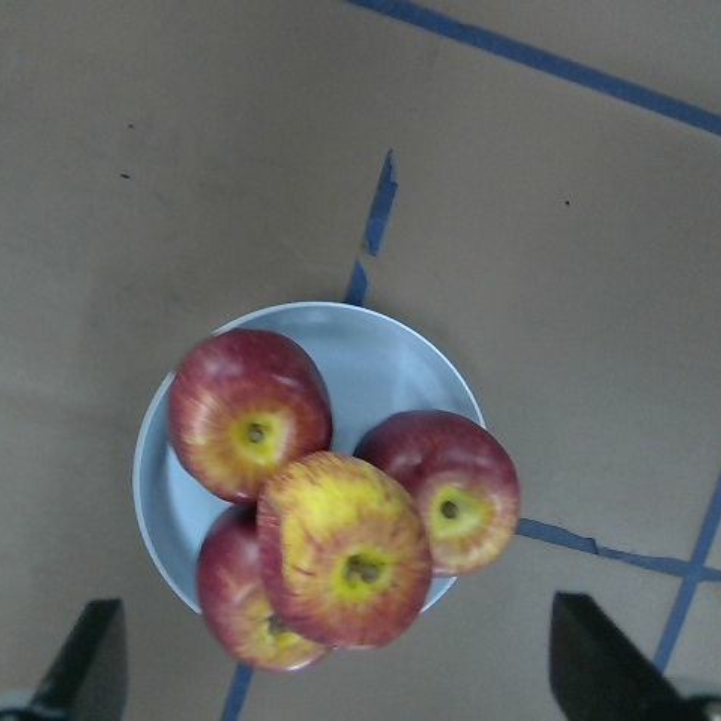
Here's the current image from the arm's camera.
I'm trying to aim at the plate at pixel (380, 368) — tell me the sideways and up/down shift. -> Translate 3.6 cm to the right and 3.5 cm up.
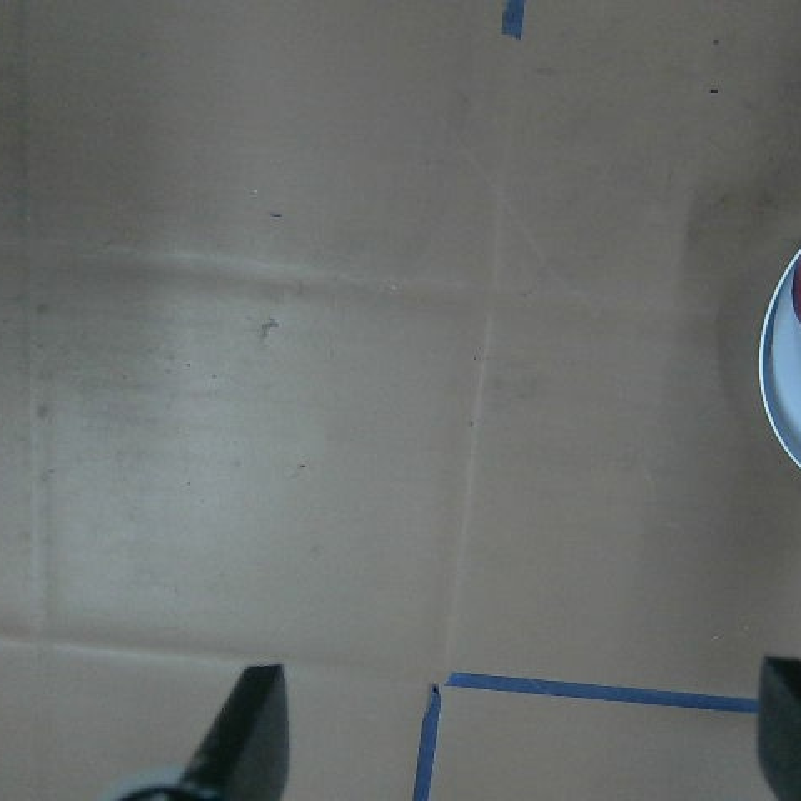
I'm trying to aim at the plate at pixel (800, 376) — tell me the sideways and up/down shift. -> Translate 17.4 cm to the right and 4.4 cm up.
